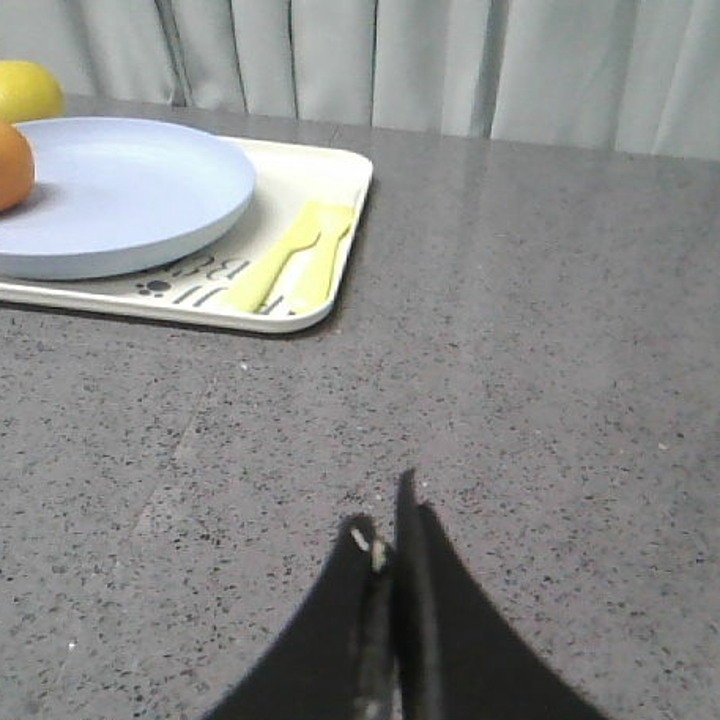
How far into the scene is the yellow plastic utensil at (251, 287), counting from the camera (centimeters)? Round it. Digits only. 46
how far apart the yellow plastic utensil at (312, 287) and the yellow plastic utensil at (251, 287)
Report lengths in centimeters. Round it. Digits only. 4
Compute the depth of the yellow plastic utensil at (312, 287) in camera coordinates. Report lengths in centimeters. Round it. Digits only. 46
